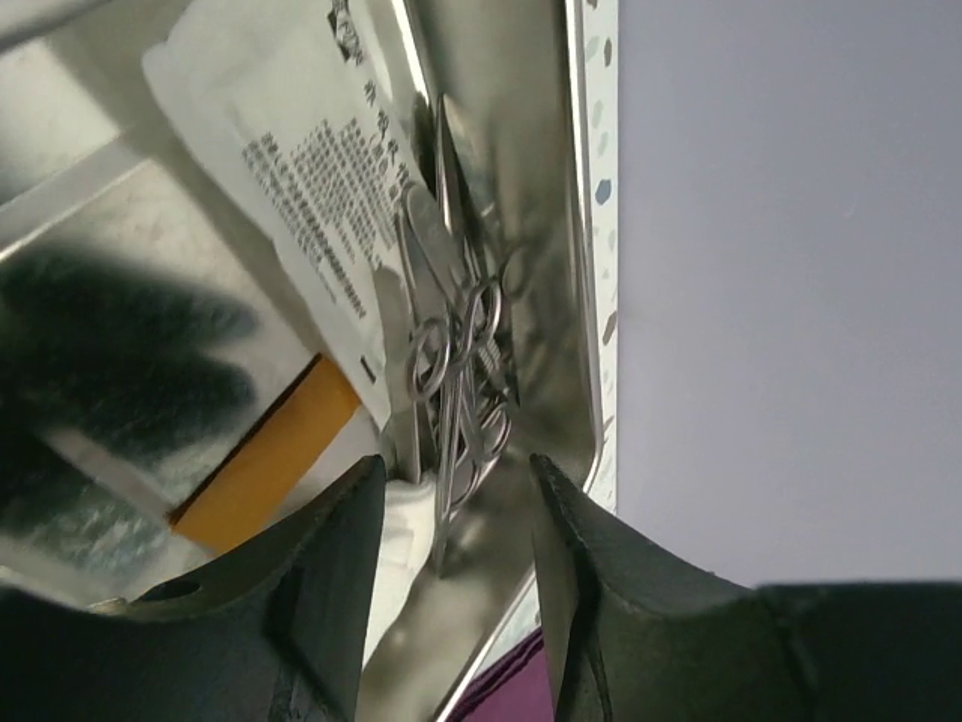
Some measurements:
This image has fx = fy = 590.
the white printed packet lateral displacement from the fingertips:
left by 3.5 cm
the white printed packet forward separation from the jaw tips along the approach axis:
3.4 cm
